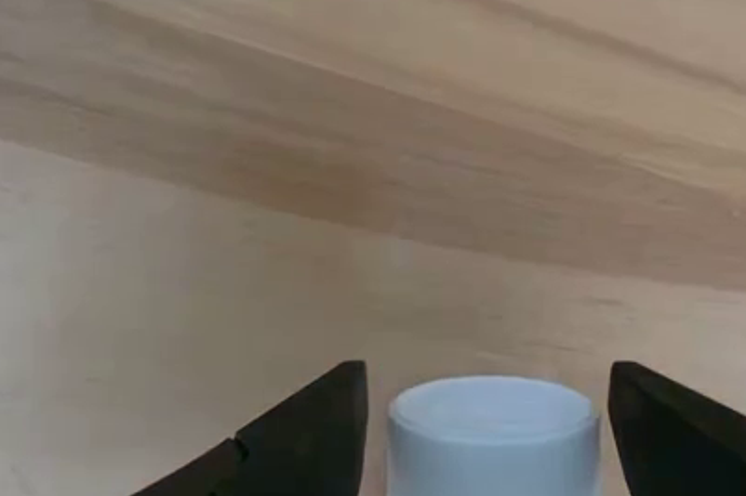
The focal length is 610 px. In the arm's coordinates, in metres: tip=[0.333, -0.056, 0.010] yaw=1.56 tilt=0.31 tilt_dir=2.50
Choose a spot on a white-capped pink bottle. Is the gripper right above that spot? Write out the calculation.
White-capped pink bottle: at (493, 482)
Spot straight below the gripper: (495, 382)
Error right in the picture ≈ -0.005 m
Error up in the picture ≈ -0.011 m
Picture right, in the arm's axes = (cos(yaw), sin(yaw)) = (cos(1.56), sin(1.56)) = (0.011, 1.000)
Picture up, in the arm's axes = (-sin(yaw), cos(yaw)) = (-1.000, 0.011)
Move = error right * picture right + error up * picture up = -0.005 * (0.011, 1.000) + (-0.011) * (-1.000, 0.011) = (0.011, -0.005) m
Target = tip + move = (0.333, -0.056) + (0.011, -0.005) = (0.344, -0.061) m
Distance to move = sqrt(0.011^2 + (-0.005)^2) = 0.012 m
Lined up (within 0.02 m)? 0.012 < 0.02, so yes
